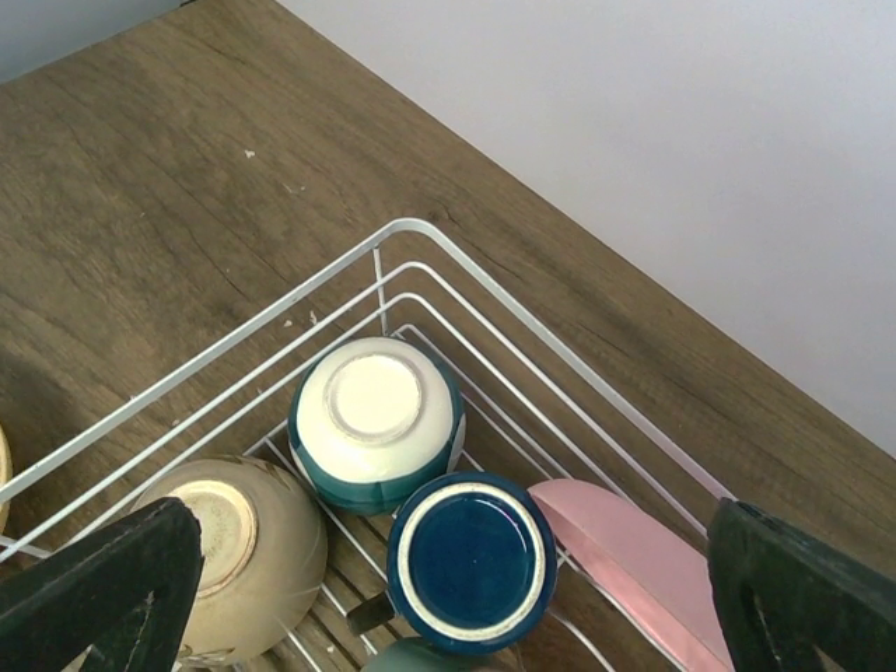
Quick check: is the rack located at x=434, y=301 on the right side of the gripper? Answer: no
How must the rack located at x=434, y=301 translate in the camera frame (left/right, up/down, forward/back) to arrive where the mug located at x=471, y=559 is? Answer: 2.1 cm to the right, 13.4 cm down and 18.6 cm back
